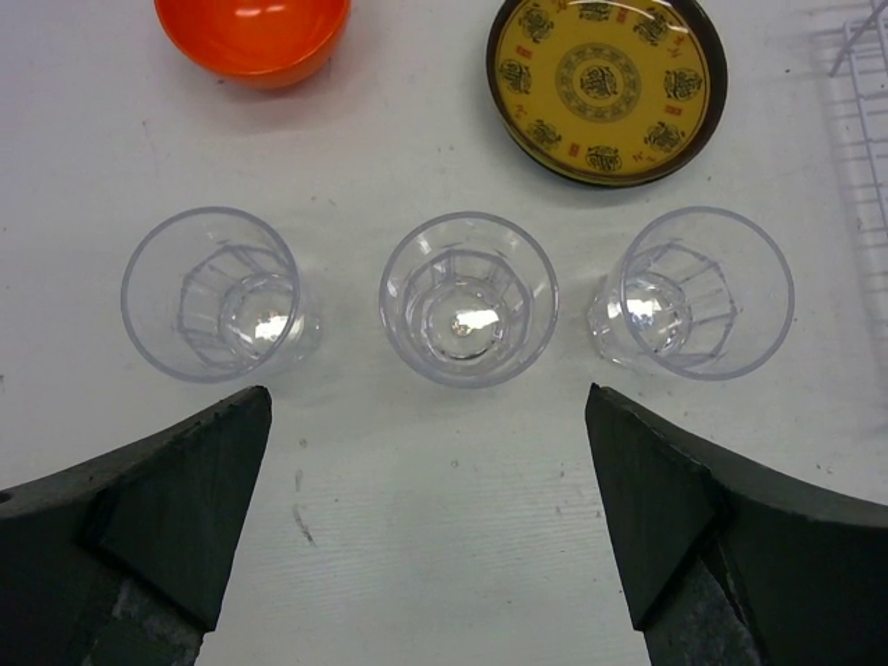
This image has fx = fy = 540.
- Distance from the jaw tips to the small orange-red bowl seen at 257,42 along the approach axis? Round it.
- About 0.28 m
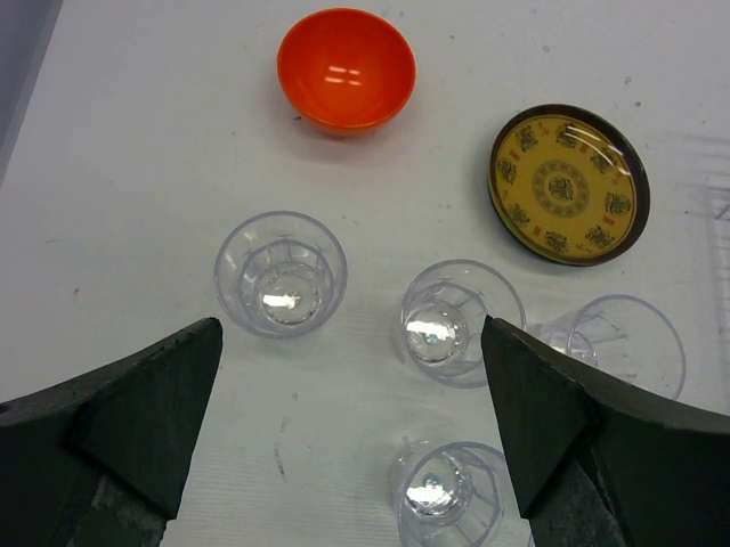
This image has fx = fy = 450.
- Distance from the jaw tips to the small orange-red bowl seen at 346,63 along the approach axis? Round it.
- About 0.31 m
